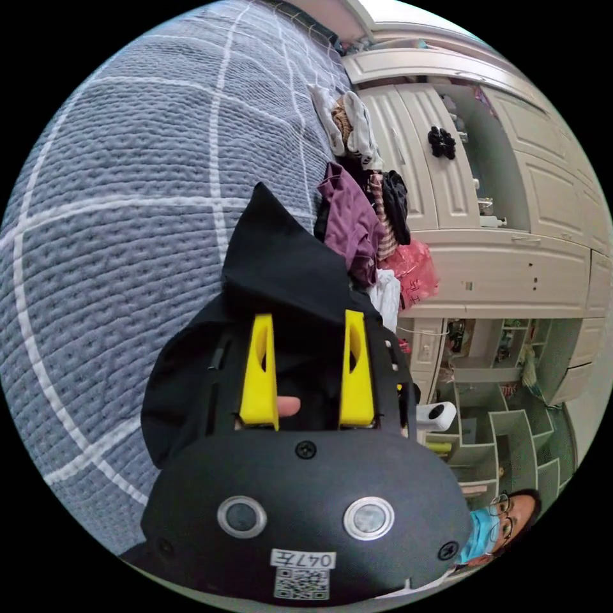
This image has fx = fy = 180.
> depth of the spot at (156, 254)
Approx. 10.5 centimeters.
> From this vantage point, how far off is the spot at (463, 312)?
Approx. 79.7 centimeters.
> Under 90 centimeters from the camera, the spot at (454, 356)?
Nope.
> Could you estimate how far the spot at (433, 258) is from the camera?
Approx. 79.2 centimeters.
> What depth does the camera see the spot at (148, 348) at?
Approx. 10.2 centimeters.
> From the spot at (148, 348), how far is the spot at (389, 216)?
Approx. 69.8 centimeters.
